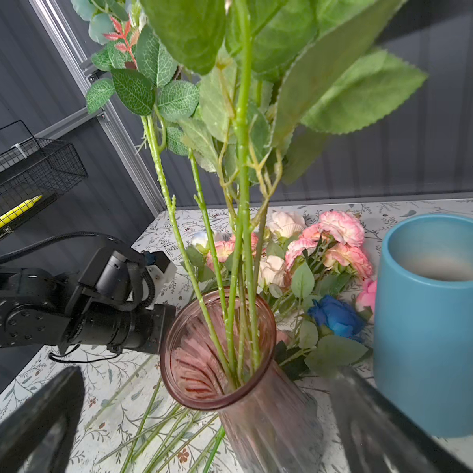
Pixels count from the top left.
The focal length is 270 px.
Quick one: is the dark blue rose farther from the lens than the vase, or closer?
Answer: Farther
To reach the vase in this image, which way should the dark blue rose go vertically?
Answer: Down
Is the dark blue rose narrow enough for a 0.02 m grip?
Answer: No
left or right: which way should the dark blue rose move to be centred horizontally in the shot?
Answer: Left
